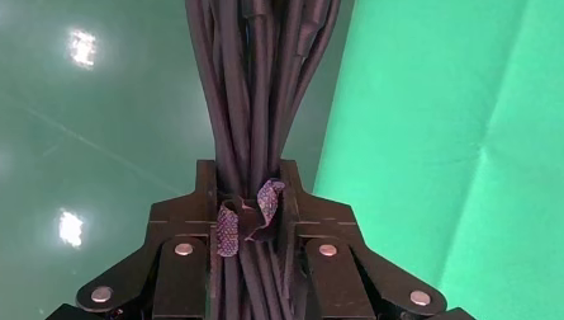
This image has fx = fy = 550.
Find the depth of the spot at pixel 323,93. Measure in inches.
17.4 inches
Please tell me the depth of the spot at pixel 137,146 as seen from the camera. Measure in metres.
0.575 metres
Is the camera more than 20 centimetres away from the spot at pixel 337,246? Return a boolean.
false
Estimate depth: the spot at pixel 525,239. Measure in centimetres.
38.7 centimetres
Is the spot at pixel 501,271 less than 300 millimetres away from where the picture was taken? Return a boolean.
false
